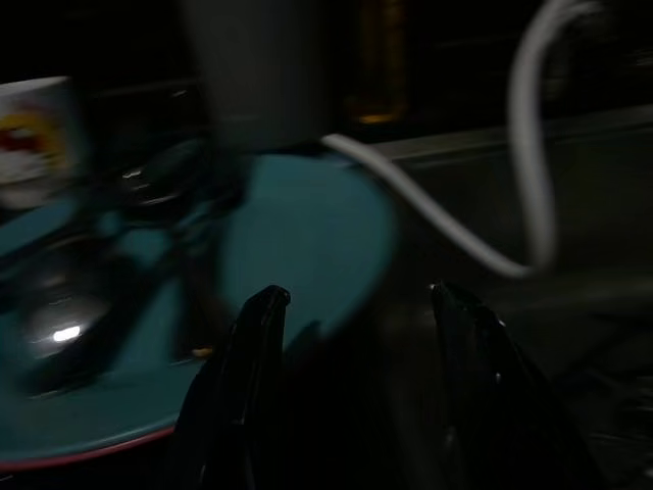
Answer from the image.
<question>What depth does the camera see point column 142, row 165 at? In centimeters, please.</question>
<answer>It's 27.7 cm away.</answer>
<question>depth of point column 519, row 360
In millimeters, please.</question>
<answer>Point column 519, row 360 sits about 75 mm away.</answer>
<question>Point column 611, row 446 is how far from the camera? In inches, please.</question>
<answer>14.0 in.</answer>
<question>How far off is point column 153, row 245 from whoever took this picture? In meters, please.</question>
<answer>Close to 0.225 m.</answer>
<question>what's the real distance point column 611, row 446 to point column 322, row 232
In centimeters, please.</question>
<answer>The distance is about 34.3 cm.</answer>
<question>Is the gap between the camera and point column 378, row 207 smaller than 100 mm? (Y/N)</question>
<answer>N</answer>
